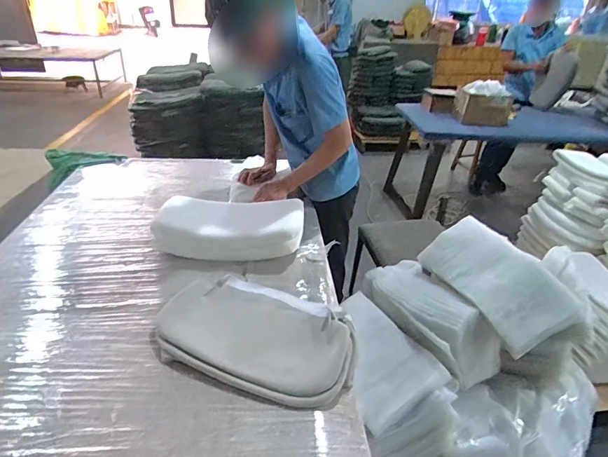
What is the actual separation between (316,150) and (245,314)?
0.641 metres

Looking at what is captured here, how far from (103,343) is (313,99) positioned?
878 mm

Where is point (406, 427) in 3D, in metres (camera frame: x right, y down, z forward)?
(0.302, 0.585, 1.216)

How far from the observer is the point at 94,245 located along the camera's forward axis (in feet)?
4.228

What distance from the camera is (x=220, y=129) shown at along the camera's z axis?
98.56 inches

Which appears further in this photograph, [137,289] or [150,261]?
[150,261]

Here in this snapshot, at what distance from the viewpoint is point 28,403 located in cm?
80.9

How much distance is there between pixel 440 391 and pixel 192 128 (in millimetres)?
2025

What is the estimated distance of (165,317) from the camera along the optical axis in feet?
3.293

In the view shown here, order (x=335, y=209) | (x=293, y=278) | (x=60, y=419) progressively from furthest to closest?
(x=335, y=209)
(x=293, y=278)
(x=60, y=419)

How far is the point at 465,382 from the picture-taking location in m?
1.317

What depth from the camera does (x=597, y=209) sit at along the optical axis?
176.8cm

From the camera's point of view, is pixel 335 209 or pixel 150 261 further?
pixel 335 209

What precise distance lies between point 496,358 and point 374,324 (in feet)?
1.391

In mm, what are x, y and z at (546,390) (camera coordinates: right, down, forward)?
(804, 539, 1372)

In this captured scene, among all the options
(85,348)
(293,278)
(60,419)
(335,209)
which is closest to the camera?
(60,419)

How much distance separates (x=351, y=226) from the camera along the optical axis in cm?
213.1

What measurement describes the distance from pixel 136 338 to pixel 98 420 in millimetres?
201

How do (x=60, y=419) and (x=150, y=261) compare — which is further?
(x=150, y=261)

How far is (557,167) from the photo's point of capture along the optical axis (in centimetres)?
205.7

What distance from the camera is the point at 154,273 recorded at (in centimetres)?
116.0

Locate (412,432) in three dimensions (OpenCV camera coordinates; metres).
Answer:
(0.320, 0.603, 1.219)

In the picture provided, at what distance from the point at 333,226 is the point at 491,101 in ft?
4.460
